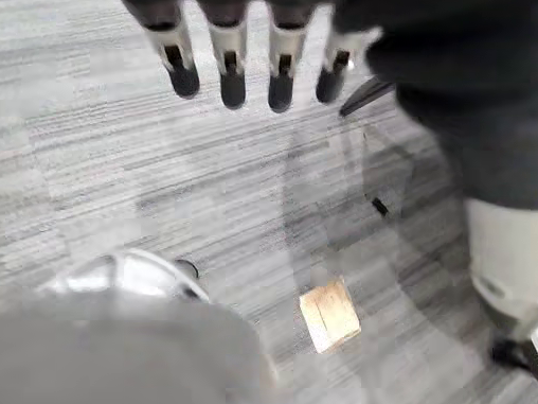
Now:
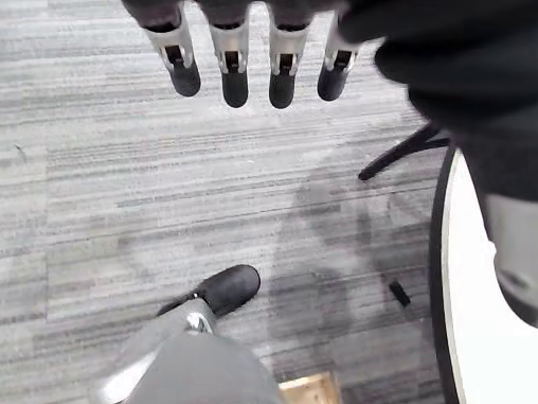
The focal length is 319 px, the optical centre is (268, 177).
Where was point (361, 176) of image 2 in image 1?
[342, 112]
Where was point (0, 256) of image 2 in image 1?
[6, 241]
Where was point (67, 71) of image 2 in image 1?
[16, 18]
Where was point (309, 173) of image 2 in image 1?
[300, 114]
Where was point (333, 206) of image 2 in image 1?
[322, 142]
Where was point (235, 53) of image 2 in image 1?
on the gripper
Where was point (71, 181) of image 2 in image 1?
[64, 150]
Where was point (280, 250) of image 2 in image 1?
[286, 188]
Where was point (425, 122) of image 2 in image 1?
hidden
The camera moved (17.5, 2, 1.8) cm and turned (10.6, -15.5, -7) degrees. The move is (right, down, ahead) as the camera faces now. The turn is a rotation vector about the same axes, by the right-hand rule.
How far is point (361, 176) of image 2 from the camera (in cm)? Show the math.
Match in image 1: (342, 112)
Lens distortion: small
Corrected for the turn = (342, 112) rotated by (-10.6, 15.5, 7) degrees = (444, 184)
Shift in x = 444 − 361 = 83 px
Pixels from centre = 444 − 268 = 176 px
Depth = (focal length × move right − pixels from centre × move ahead) / shift = (319 × 17.5 − 176 × 1.8) / 83 = (5582.5 − 316.8) / 83 = 5265.7 / 83 = 63.4 cm
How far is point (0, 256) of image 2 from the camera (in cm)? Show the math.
Match in image 1: (6, 241)
Lens distortion: small
Corrected for the turn = (6, 241) rotated by (-10.6, 15.5, 7) degrees = (111, 265)
Shift in x = 111 − 0 = 111 px
Pixels from centre = 111 − 268 = -157 px
Depth = (focal length × move right − pixels from centre × move ahead) / shift = (319 × 17.5 − (-157) × 1.8) / 111 = (5582.5 − (-282.6)) / 111 = 5865.1 / 111 = 52.8 cm
